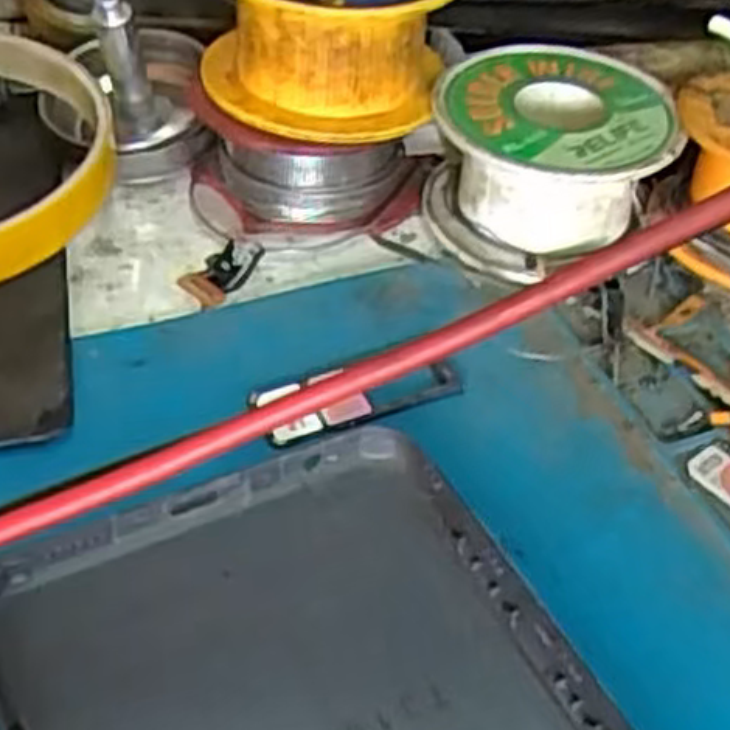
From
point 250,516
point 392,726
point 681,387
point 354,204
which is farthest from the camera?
point 354,204

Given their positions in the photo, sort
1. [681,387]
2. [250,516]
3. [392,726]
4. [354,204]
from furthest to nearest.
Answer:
1. [354,204]
2. [681,387]
3. [250,516]
4. [392,726]

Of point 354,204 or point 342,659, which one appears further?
point 354,204

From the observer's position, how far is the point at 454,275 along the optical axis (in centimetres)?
24.3

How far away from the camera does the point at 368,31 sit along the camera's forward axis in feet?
0.737

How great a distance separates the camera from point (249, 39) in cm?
23.6

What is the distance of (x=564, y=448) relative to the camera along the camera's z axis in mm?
209

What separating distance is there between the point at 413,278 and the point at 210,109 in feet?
0.179

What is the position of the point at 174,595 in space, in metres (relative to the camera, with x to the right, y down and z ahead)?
(-0.029, 0.035, 0.182)

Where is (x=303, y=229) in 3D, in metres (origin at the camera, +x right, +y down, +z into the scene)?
(-0.013, -0.030, 0.252)

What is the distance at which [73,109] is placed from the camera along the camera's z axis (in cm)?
26.5

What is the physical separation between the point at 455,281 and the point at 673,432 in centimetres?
5.7

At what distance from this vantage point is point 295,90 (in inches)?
9.27

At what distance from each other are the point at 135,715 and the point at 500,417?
8.4 centimetres

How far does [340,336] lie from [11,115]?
109 mm

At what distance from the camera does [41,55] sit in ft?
0.852

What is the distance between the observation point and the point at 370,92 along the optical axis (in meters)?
0.234

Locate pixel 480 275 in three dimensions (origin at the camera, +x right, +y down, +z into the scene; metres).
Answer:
(0.025, -0.019, 0.244)

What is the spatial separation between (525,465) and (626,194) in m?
0.071

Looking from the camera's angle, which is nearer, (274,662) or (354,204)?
(274,662)

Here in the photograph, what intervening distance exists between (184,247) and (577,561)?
4.40 inches

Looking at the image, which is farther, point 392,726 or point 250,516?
point 250,516

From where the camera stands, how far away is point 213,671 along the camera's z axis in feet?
0.565
